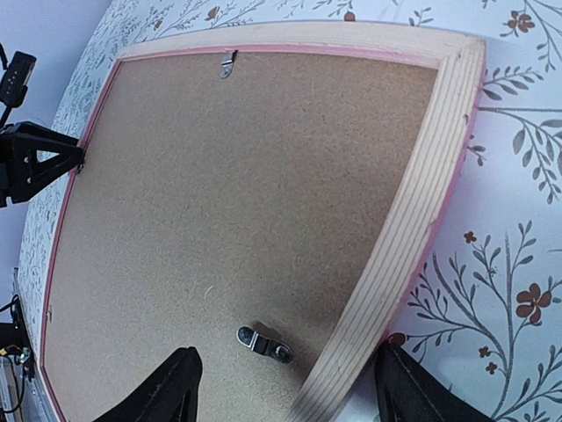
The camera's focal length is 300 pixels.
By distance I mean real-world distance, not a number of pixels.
Pixel (204, 378) and pixel (370, 243): distance? No need to be exact. Answer: 10 cm
For pixel (81, 288) and pixel (509, 151), whose distance to the camera is larger? Answer: Pixel (81, 288)
What depth does the camera see pixel (502, 220) at? No need to be exact. Answer: 8 cm
For this image, is the camera closer to pixel (478, 32) or not, when compared with pixel (201, 323)? Answer: Yep
Tell me which of pixel (370, 243) and pixel (204, 378) sits nearer to the lens. Answer: Pixel (370, 243)
I want to know how far pixel (81, 288) is from pixel (201, 323). No need to be exact. Answer: 17 cm
